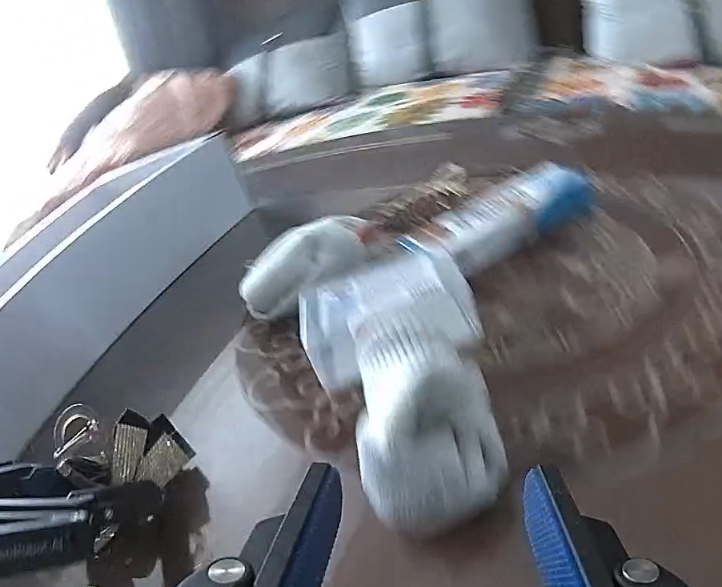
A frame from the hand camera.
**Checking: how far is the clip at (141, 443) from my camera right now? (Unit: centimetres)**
Approximately 23.3 cm

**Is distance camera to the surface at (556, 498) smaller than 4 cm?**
No

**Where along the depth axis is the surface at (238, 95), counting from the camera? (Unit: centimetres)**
Approximately 155.7 cm

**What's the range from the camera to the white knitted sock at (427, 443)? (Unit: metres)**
Approximately 0.156 m

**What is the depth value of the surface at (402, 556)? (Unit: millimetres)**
Approximately 168 mm

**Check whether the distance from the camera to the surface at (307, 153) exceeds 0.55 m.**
Yes

